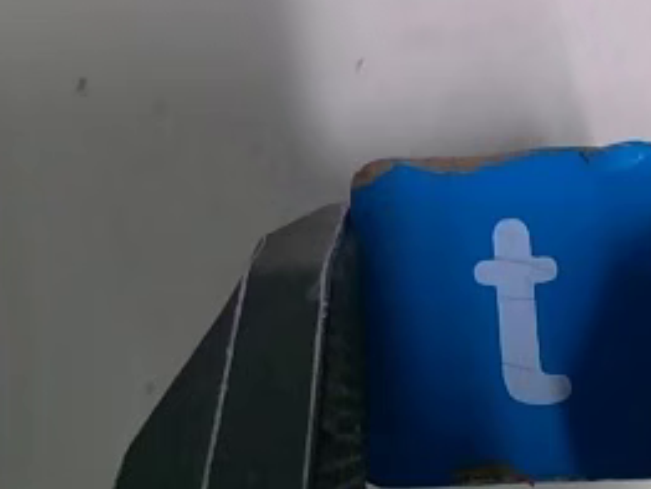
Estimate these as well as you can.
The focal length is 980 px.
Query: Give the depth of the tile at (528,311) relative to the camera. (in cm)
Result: 9.2
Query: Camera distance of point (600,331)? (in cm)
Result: 9.1
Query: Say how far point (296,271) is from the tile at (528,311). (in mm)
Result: 24
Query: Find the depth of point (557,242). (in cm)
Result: 9.2
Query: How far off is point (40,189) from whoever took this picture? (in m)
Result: 0.135
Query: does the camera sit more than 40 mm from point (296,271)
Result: Yep.
